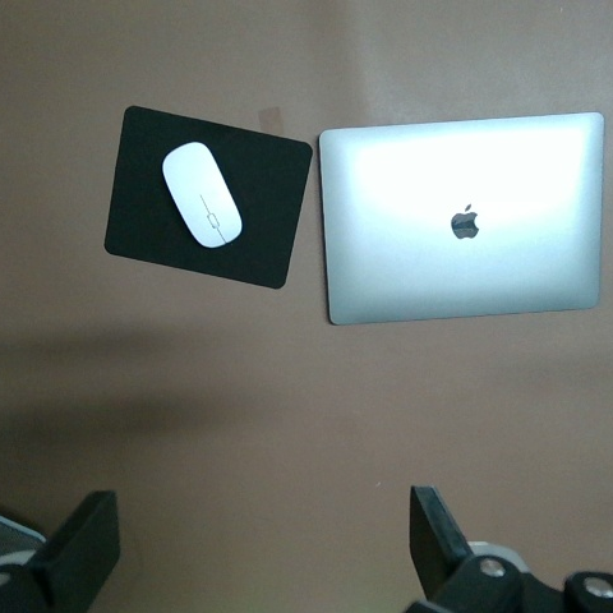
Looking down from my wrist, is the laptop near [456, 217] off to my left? no
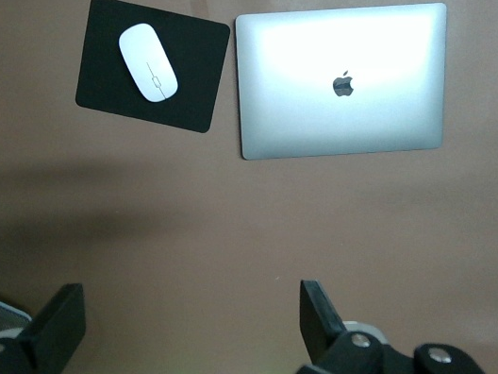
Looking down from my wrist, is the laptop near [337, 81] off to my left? no
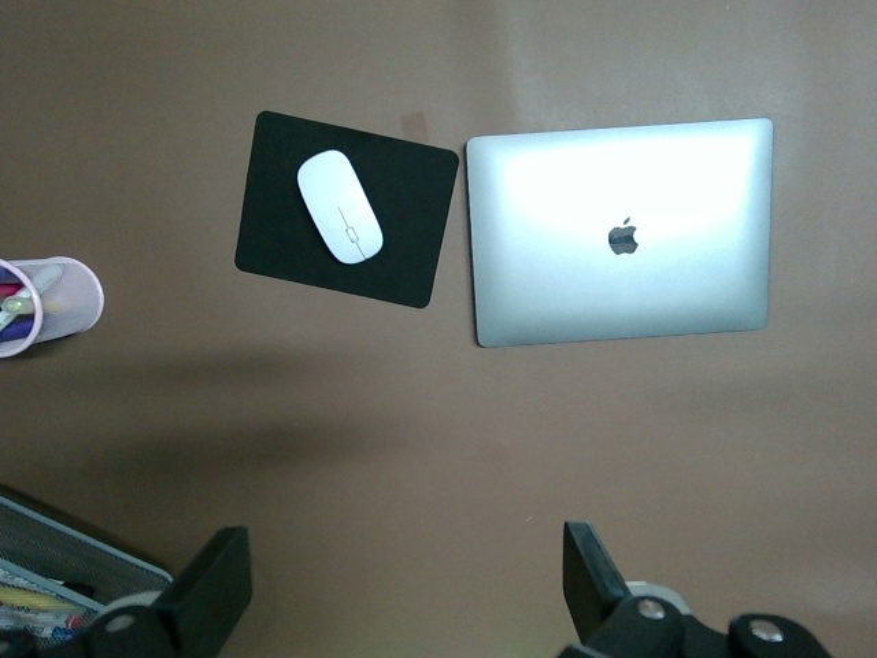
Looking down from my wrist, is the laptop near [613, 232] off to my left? no
